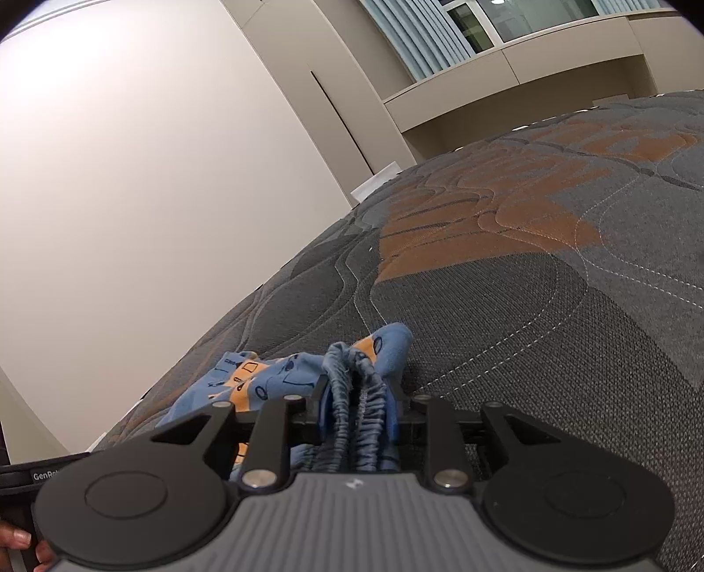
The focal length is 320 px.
Q: Is point (577, 145) more than 7 in from where the picture was taken?
[1] Yes
[2] No
A: 1
Q: Guess how far point (158, 204) is from the lens.
[1] 48 in
[2] 85 in
A: 1
Q: Find the distance between point (409, 163) and the camera.
[1] 30 in
[2] 14 in
[3] 63 in
A: 3
Q: Distance of point (513, 145) from the lens?
[1] 41 in
[2] 10 in
[3] 26 in
[4] 16 in
A: 3
Q: Looking at this photo, would you say point (617, 428) is nearer to the camera than point (363, 211)?
[1] Yes
[2] No
A: 1
Q: Give the depth of point (495, 296) relative to the camera.
[1] 6 in
[2] 9 in
[3] 4 in
A: 2
Q: I'm wondering how far point (409, 163) is from point (158, 204).
[1] 50 in
[2] 23 in
A: 1
